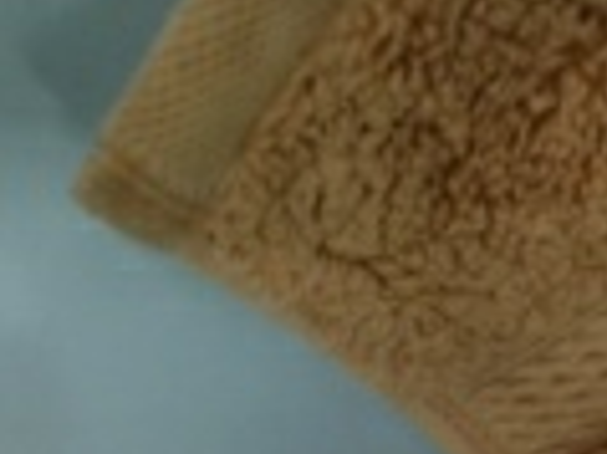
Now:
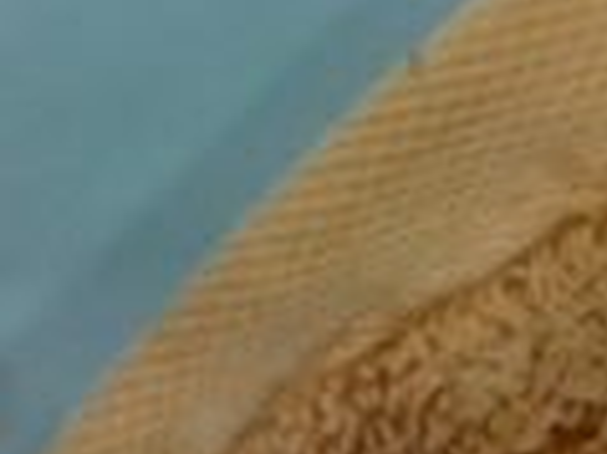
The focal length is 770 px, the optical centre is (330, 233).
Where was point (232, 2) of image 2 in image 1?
out of view
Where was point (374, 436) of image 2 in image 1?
[419, 40]
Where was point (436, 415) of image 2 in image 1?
[472, 19]
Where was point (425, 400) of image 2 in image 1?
[463, 4]
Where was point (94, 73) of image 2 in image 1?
out of view
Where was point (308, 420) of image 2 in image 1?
[363, 27]
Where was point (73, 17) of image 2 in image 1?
out of view
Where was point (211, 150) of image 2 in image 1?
out of view
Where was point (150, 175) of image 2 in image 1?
out of view
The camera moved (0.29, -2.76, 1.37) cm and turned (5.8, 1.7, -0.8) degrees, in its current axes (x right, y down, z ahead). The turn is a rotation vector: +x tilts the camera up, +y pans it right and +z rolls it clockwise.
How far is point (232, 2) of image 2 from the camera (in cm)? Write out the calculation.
Same point in image 1: out of view, so can't triangulate
Estimated depth ≈ 5.7 cm
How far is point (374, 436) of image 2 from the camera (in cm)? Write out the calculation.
Same point in image 1: (419, 40)
Lens distortion: small
With the camera's turn undone = (419, 40) rotated by (-5.8, -1.7, 0.8) degrees = (396, 123)
Disparity in y = 123 - 436 = -313 px
Pixels from centre = 123 - 233 = -110 px
Depth = (focal length * move down - pixels from centre * move ahead) / disparity = (770 * (-2.76) - (-110) * 1.37) / (-313) = (-2125.2 - (-150.7)) / (-313) = -1974.5 / (-313) = 6.3 cm
